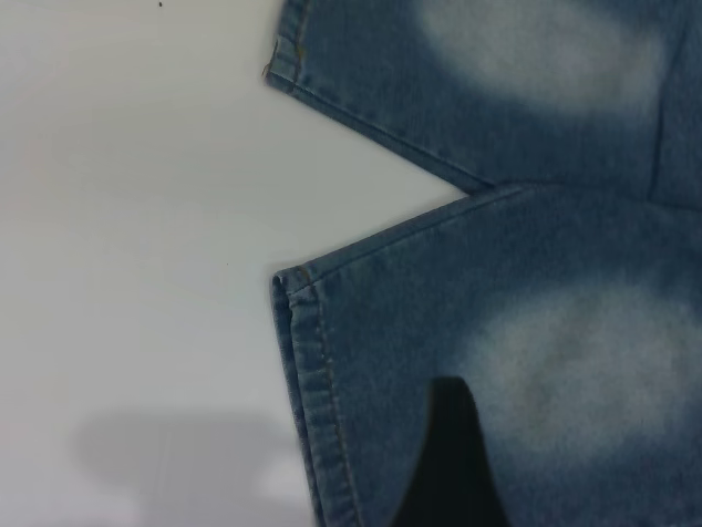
Operator: Which one is deeper in the image, the spot at pixel [191, 247] or the spot at pixel [547, 163]?
Robot: The spot at pixel [547, 163].
Operator: Checking: how far is the spot at pixel [155, 303] from my camera right now?
Robot: Around 29.3 centimetres.
Operator: Tell me how far into the scene the hem at [313, 385] sits, measured from the camera.
Robot: Around 30.2 centimetres.
Operator: Tell me how far into the scene the spot at pixel [150, 229] sits, measured from the camera.
Robot: Around 29.6 centimetres.
Operator: I'm wondering how far the hem at [313, 385] is from the spot at pixel [191, 247].
Robot: Around 8.2 centimetres.
